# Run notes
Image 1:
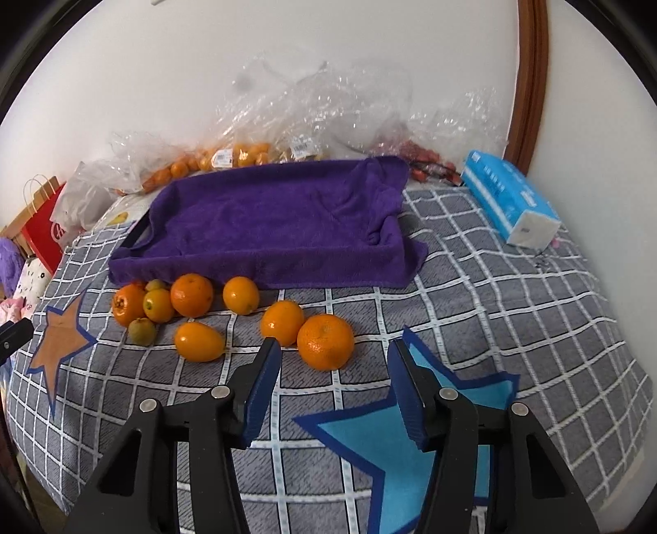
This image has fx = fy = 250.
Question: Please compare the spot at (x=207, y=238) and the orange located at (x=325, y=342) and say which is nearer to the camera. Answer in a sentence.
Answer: Looking at the spot at (x=207, y=238) and the orange located at (x=325, y=342), the camera sits closer to the orange located at (x=325, y=342).

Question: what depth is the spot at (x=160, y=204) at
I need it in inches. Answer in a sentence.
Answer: The range from the camera to the spot at (x=160, y=204) is 11.7 in.

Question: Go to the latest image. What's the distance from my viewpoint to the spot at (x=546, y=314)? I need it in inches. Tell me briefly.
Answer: The depth of the spot at (x=546, y=314) is 7.2 in.

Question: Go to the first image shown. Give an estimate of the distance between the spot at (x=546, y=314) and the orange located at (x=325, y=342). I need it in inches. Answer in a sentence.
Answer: A straight line from the spot at (x=546, y=314) to the orange located at (x=325, y=342) would be 8.6 in long.

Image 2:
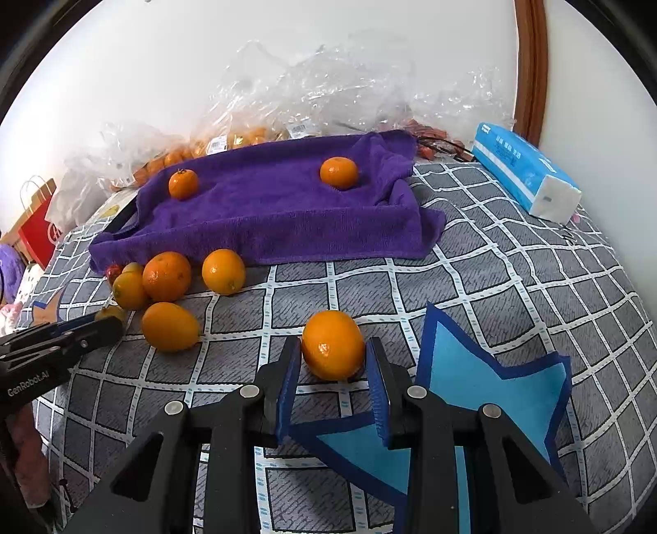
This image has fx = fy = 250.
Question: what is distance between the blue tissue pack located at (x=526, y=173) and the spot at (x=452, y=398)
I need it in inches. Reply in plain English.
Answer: Straight-line distance, the blue tissue pack located at (x=526, y=173) to the spot at (x=452, y=398): 9.7 in.

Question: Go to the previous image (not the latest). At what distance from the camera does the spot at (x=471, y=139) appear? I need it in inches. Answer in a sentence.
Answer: Along the camera's viewing axis, the spot at (x=471, y=139) is 14.7 in out.

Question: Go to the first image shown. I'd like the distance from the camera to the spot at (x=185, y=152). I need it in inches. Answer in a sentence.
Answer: From the lens, the spot at (x=185, y=152) is about 17.1 in away.

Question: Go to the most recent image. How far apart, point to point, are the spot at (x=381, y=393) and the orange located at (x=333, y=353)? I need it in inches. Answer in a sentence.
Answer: The distance from the spot at (x=381, y=393) to the orange located at (x=333, y=353) is 1.1 in.

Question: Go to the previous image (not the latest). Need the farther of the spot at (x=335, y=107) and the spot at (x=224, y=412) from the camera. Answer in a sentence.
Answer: Comparing how far the spot at (x=335, y=107) and the spot at (x=224, y=412) are from the camera, the farther is the spot at (x=335, y=107).

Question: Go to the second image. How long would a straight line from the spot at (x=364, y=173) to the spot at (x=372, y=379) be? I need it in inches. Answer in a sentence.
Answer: The distance separating the spot at (x=364, y=173) and the spot at (x=372, y=379) is roughly 9.3 in.

